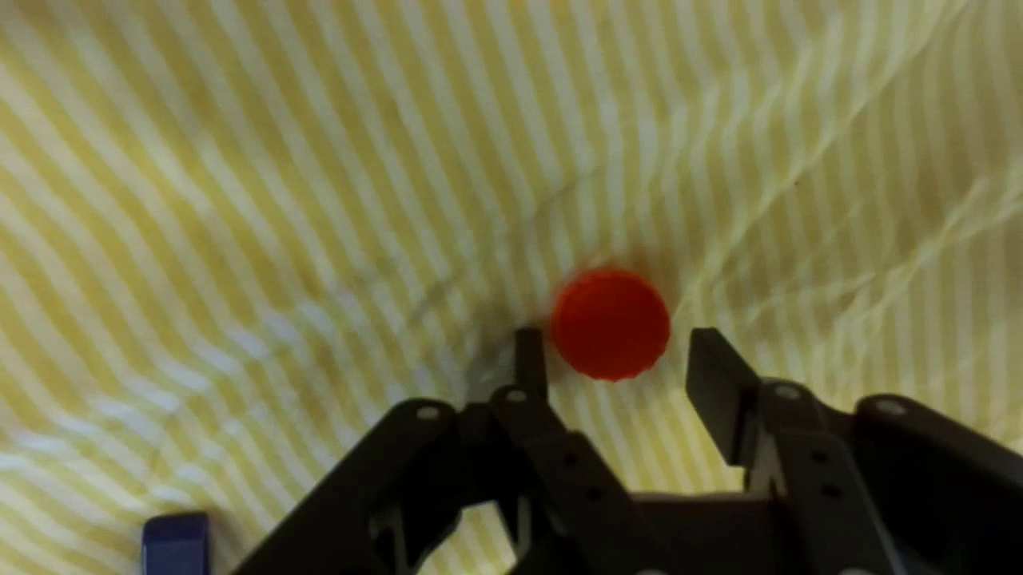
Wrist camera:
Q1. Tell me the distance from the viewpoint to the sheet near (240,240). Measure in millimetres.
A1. The camera is 129 millimetres from the sheet near (240,240).

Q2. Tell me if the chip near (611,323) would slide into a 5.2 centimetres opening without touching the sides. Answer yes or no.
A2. yes

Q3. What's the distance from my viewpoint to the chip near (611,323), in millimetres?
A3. It's about 157 millimetres away.

